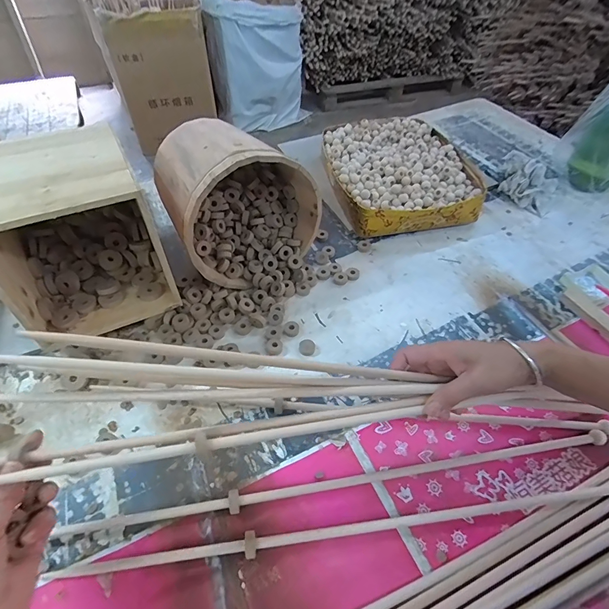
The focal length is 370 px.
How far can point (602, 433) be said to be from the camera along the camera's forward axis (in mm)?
470

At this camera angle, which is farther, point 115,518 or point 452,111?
point 452,111

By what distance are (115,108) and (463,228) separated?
2517 mm

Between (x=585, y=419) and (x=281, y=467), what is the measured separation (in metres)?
0.41

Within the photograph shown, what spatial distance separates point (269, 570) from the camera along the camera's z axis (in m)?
0.39

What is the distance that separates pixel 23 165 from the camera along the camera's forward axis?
498mm

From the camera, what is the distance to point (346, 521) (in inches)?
16.73

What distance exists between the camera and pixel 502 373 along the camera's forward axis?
1.227 feet

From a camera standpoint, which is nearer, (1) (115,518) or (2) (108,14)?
(1) (115,518)

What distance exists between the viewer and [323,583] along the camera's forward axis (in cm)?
38.6

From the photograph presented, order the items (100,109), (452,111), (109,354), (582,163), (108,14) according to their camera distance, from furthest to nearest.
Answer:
1. (100,109)
2. (108,14)
3. (452,111)
4. (582,163)
5. (109,354)

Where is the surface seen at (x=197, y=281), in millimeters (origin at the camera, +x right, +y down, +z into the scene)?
(-187, -41, 645)

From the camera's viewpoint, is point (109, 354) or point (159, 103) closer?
point (109, 354)

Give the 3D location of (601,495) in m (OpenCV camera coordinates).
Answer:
(0.337, 0.217, 0.417)

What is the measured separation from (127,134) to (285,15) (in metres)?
1.13

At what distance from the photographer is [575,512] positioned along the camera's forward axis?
41.3 centimetres

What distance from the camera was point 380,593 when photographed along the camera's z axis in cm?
38.1

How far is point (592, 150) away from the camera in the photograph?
861mm

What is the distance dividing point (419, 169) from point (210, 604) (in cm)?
78.6

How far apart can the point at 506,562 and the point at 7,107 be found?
9.533ft

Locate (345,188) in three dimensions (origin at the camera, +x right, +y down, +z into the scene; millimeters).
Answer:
(84, -238, 752)

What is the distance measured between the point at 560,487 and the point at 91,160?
74.2 cm

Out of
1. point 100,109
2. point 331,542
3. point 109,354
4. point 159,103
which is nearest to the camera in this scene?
point 331,542
